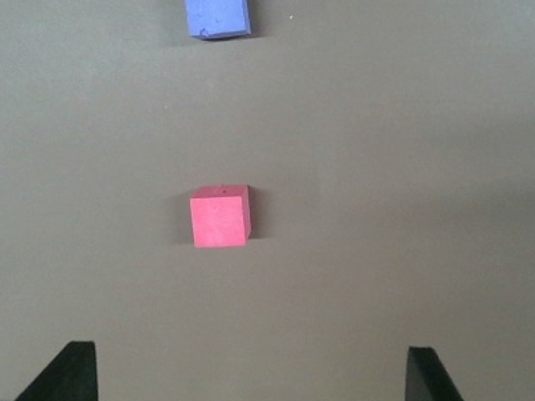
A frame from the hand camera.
end effector tip to the pinkish-red cube distance: 0.445 m.
